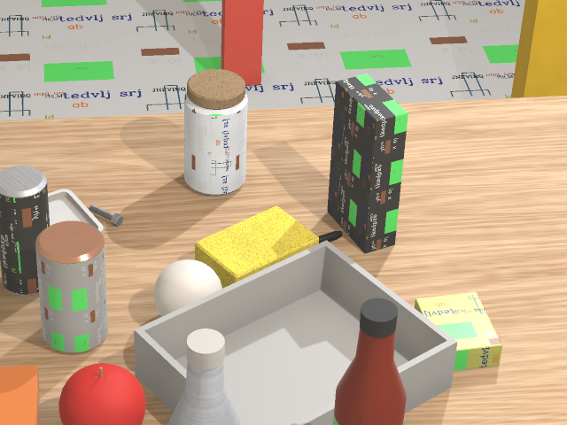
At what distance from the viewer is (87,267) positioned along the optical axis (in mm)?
1483

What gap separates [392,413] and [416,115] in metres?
0.693

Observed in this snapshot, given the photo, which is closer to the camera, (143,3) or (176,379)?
(176,379)

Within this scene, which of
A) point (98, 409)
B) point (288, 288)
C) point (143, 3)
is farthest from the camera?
point (143, 3)

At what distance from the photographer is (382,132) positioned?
1602 mm

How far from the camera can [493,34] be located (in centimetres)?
369.0

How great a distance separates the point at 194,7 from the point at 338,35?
14.29 inches

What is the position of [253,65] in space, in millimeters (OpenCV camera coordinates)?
(-66, -324, 3433)

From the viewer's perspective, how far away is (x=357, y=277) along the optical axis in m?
1.578

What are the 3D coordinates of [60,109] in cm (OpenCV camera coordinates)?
(-48.2, -22.3, 336.1)

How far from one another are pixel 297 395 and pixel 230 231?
228mm

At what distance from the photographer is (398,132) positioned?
161.3 centimetres

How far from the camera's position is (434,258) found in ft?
5.546

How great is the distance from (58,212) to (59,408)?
1.175 ft

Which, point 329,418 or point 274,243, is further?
point 274,243

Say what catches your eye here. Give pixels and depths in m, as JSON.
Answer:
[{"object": "ball", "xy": [183, 285], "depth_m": 1.538}, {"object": "can", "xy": [72, 286], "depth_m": 1.490}]

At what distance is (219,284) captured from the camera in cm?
156.2

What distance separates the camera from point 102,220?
1723 mm
